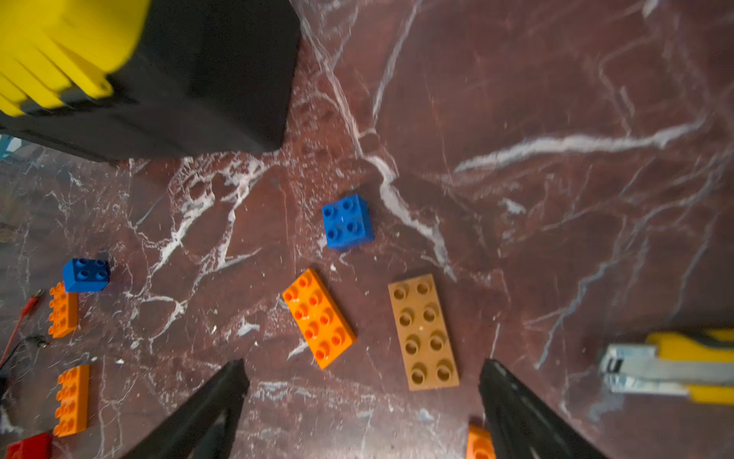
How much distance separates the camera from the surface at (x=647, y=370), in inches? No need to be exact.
around 5in
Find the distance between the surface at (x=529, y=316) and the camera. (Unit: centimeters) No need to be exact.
around 16cm
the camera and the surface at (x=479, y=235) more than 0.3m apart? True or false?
false
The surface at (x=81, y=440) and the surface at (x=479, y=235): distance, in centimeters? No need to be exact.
around 46cm
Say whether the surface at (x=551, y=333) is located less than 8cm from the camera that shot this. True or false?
false
